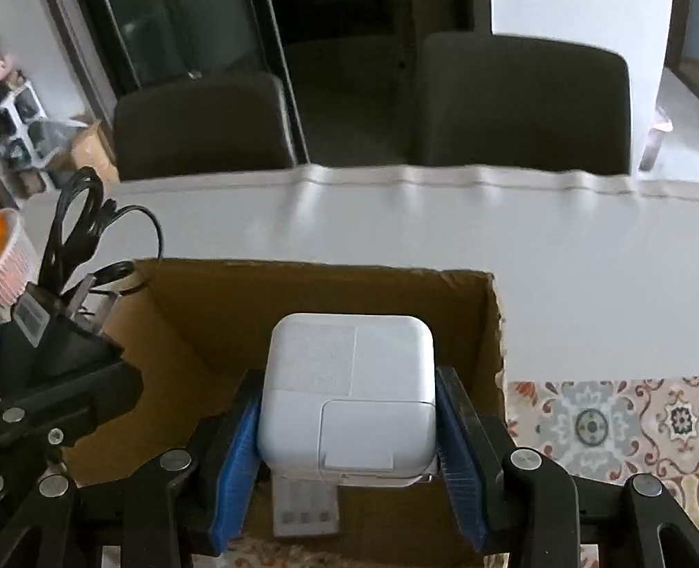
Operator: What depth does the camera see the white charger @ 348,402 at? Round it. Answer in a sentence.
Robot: From the look of it, the white charger @ 348,402 is 4 in from the camera.
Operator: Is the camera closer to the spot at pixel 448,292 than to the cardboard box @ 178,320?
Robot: Yes.
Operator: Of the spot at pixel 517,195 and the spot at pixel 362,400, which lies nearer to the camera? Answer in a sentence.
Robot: Of the spot at pixel 517,195 and the spot at pixel 362,400, the shallower in depth is the spot at pixel 362,400.
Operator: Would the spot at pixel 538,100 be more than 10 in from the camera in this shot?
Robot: Yes.
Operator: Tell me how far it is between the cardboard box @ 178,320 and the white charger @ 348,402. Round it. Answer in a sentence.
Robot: From the cardboard box @ 178,320 to the white charger @ 348,402 it is 9 in.
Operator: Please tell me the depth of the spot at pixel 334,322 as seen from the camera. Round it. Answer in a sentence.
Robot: The spot at pixel 334,322 is at a depth of 4 in.
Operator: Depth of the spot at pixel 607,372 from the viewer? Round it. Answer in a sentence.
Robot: The scene depth at the spot at pixel 607,372 is 12 in.
